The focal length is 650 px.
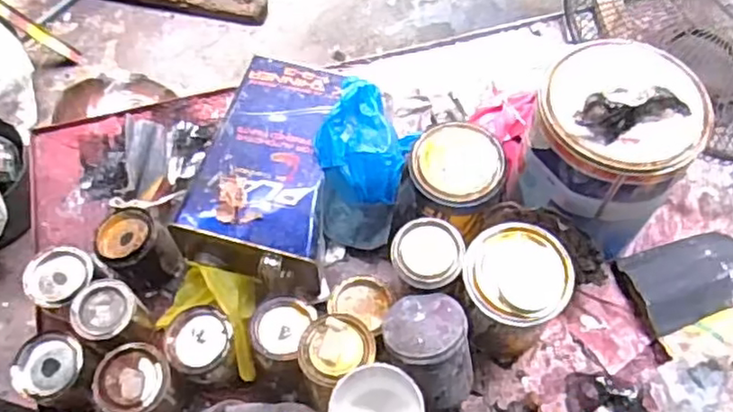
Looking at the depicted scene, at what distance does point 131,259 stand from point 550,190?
45.5 cm

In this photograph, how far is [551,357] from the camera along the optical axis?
28.94 inches

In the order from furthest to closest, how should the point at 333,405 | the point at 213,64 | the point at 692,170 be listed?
1. the point at 213,64
2. the point at 692,170
3. the point at 333,405

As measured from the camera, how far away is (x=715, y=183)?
2.708ft

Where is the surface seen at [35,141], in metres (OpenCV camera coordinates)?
(-0.446, -0.087, 0.875)

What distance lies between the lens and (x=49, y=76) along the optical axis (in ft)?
6.04

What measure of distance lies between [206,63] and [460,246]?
1363 millimetres

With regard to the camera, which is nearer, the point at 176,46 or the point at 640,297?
the point at 640,297

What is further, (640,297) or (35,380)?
(640,297)

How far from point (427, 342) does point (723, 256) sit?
0.39 meters

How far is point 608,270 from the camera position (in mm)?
764

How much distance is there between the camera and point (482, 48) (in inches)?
36.04

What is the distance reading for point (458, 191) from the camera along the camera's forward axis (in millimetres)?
692

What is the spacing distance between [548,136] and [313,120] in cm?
26.0

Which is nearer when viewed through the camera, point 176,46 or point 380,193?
point 380,193

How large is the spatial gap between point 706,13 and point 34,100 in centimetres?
160.4

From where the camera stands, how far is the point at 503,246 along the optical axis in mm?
648

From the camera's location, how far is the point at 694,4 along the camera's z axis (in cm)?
92.6

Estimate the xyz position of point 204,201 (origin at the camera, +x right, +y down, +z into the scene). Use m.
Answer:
(-0.174, -0.004, 0.700)

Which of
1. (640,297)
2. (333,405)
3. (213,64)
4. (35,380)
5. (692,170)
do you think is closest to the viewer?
(333,405)

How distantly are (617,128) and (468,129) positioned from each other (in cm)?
16.5

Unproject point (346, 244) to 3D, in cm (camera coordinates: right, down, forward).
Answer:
(-2.5, 4.6, 78.7)

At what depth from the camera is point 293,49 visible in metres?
1.83
